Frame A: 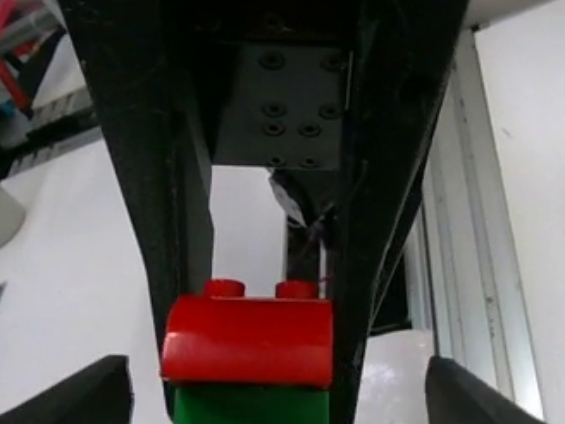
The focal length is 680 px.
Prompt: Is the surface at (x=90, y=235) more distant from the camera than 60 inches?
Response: No.

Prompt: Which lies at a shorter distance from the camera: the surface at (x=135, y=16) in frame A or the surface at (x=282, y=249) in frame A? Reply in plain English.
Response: The surface at (x=135, y=16) in frame A, by the look of it.

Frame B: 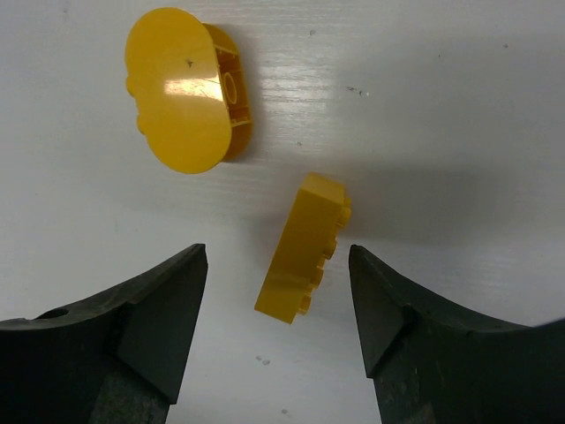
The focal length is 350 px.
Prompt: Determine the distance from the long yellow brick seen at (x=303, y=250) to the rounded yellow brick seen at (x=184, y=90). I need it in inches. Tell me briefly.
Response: Just about 3.2 inches.

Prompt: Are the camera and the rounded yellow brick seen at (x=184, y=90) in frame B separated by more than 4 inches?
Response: Yes.

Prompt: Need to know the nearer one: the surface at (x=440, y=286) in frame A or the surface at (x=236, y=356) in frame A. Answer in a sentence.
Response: The surface at (x=236, y=356) in frame A is in front.

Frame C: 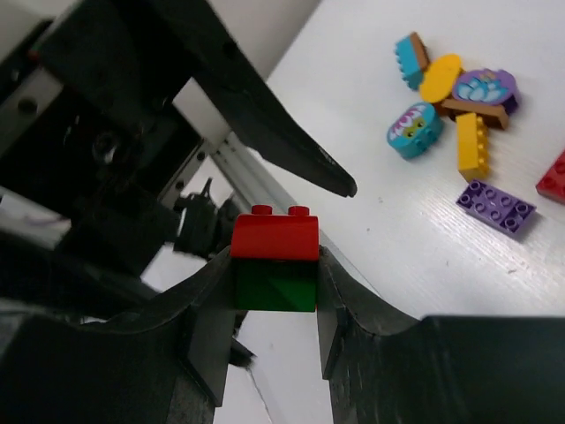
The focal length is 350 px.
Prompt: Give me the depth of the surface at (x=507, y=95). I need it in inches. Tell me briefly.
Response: Approximately 13.4 inches.

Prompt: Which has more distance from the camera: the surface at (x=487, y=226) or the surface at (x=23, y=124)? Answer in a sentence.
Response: It would be the surface at (x=487, y=226).

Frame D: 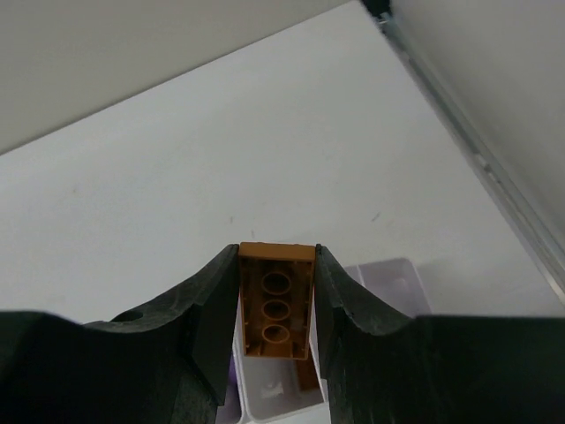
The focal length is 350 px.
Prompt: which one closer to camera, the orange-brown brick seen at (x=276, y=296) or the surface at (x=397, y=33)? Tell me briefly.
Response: Closer: the orange-brown brick seen at (x=276, y=296)

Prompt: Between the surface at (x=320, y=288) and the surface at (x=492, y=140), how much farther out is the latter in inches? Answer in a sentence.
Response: The surface at (x=492, y=140) is 11.4 inches farther back.

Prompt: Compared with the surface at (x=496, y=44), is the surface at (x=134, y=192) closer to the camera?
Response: No.

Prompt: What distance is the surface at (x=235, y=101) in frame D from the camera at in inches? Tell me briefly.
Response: Around 20.8 inches.

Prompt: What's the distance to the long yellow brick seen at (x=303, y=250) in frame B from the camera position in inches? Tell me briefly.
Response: Somewhere near 5.8 inches.

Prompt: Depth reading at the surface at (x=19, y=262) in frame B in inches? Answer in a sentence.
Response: Its depth is about 8.6 inches.

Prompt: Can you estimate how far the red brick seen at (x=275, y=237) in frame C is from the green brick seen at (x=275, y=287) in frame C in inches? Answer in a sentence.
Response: It comes to 0.8 inches.

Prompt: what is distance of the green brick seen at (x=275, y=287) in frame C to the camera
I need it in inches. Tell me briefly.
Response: Roughly 5.3 inches from the viewpoint.

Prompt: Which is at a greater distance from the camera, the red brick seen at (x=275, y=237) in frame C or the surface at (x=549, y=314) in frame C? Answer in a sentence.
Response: The surface at (x=549, y=314) in frame C is the farther one.

